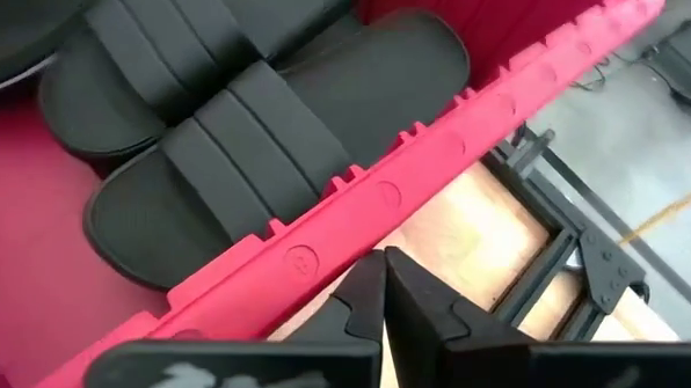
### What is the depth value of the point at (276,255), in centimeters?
10.3 centimeters

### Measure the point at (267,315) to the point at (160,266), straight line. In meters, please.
0.125 meters

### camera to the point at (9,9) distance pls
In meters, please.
0.243 meters

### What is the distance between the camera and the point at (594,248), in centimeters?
35.8 centimeters

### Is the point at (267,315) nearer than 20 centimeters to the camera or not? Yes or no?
yes

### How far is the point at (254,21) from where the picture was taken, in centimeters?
25.6 centimeters

